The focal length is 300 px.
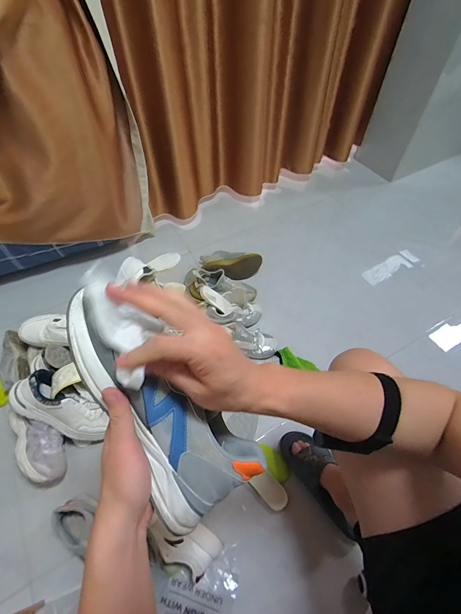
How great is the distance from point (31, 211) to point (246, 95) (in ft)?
3.088

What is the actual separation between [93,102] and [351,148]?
1433 mm

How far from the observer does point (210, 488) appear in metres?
0.328

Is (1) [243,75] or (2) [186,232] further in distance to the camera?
(2) [186,232]

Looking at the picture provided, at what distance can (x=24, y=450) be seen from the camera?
0.812m

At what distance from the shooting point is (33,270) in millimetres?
1285

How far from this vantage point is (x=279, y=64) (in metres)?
1.161

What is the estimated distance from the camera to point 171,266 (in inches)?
54.41

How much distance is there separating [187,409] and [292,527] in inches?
27.20

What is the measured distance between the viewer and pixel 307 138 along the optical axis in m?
1.586

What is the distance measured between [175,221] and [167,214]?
0.158 feet

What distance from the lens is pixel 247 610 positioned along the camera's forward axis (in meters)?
0.703

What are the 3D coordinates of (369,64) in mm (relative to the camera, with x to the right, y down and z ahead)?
(613, -1071, 1343)

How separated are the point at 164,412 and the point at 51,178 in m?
0.953

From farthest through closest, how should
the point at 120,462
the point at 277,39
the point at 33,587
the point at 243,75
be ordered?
1. the point at 243,75
2. the point at 277,39
3. the point at 33,587
4. the point at 120,462

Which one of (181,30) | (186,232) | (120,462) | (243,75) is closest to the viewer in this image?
(120,462)

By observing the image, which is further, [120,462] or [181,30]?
[181,30]

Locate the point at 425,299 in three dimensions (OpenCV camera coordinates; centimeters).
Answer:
(93.4, -3.8, 145.3)

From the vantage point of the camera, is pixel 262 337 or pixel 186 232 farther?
pixel 186 232

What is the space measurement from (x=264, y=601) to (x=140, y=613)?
637 millimetres

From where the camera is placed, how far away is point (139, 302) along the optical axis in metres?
0.281

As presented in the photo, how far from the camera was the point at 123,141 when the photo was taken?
1.032 meters

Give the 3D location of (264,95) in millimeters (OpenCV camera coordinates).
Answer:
(134, -833, 1198)
